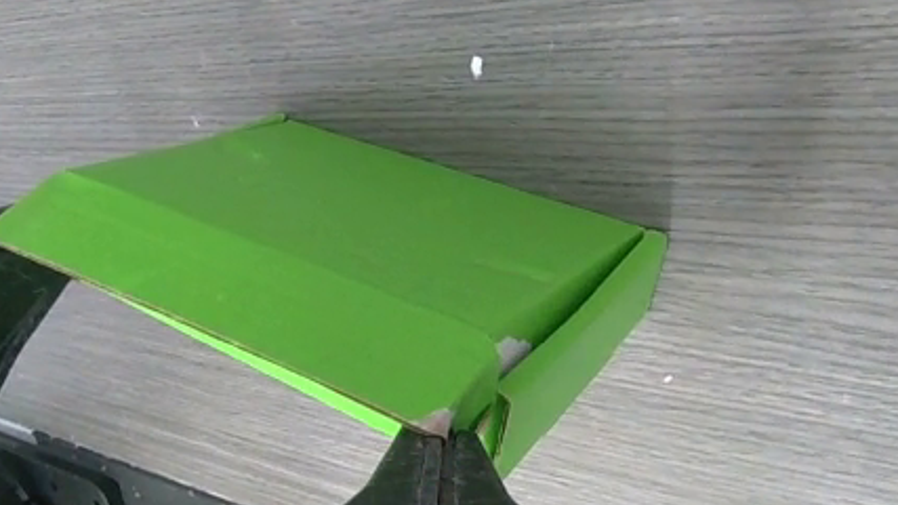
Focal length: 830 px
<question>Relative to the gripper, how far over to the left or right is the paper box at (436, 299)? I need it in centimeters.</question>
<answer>Left by 0.1 centimeters.</answer>
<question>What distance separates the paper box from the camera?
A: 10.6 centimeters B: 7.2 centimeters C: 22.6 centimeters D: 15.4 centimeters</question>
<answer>D</answer>
